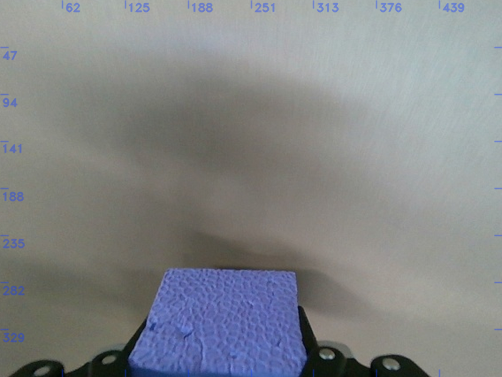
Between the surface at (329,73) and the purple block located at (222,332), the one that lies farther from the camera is the surface at (329,73).
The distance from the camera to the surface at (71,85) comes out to 0.167 m.
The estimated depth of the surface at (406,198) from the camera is 0.155 m.
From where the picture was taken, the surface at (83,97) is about 0.168 m away.
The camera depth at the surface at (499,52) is 0.135 m.
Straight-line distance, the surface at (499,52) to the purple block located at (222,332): 0.150 m.
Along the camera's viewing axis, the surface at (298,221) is 0.167 m out.
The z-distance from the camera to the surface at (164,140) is 0.167 m.
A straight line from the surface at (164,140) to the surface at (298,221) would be 0.076 m long.
